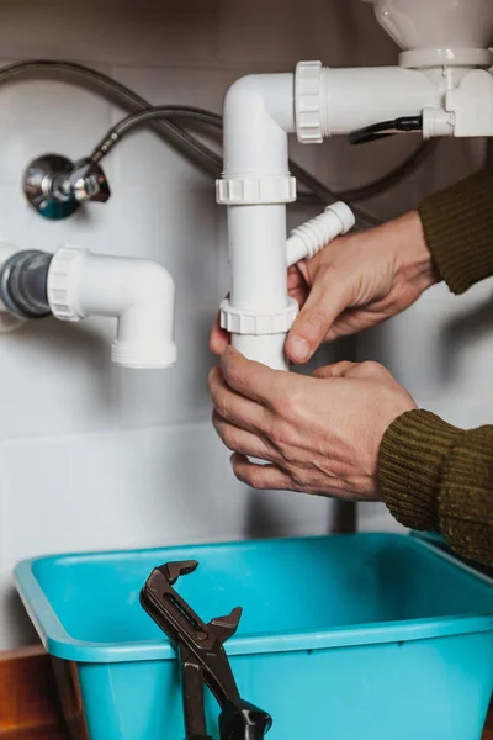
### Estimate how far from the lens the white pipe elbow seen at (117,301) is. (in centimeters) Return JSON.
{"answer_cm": 115.4}

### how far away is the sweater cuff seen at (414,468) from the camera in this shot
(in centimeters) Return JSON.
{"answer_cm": 105.2}

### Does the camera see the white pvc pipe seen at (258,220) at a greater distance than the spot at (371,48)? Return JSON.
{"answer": false}

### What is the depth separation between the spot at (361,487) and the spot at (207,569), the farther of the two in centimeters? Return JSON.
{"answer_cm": 16.8}

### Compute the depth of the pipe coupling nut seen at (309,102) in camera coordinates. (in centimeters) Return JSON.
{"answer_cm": 112.5}

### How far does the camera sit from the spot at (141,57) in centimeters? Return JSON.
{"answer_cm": 129.8}

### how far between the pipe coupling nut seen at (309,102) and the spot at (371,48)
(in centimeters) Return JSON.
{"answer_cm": 27.8}

